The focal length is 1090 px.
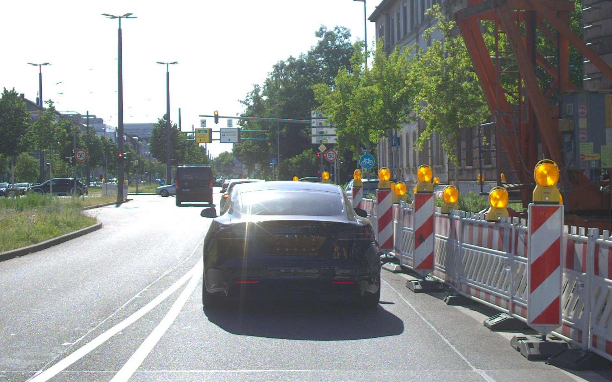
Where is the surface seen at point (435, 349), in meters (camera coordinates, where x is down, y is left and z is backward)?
(1.45, -1.18, -9.81)

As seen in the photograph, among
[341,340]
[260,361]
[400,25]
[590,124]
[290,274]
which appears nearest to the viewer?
[260,361]

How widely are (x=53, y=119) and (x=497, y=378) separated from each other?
53300 mm

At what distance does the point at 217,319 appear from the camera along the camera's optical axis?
11.6m

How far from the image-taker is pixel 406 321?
11.5m

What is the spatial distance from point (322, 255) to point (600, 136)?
16.7 ft

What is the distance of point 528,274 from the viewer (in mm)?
10552

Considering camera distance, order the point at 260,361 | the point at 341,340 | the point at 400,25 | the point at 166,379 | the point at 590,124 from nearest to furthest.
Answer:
the point at 166,379 → the point at 260,361 → the point at 341,340 → the point at 590,124 → the point at 400,25

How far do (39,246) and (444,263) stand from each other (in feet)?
30.5

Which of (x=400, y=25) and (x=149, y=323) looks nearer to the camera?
(x=149, y=323)

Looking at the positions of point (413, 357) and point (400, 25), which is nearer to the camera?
point (413, 357)

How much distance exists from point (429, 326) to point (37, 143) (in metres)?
41.4

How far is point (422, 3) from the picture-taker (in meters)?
60.9

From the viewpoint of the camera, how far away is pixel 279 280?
36.2ft

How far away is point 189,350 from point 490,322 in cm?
357

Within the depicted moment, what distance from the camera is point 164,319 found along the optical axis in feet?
37.6

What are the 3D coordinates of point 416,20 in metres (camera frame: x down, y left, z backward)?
(-9.56, -6.52, -63.11)

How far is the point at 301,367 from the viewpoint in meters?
8.84

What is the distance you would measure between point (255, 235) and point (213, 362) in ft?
7.94

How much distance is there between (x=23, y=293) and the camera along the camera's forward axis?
45.1 ft

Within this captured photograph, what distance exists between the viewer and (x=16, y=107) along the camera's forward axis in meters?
49.6

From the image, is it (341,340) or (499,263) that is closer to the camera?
(341,340)

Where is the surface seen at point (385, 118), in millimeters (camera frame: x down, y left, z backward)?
(-2637, -3139, -42190)
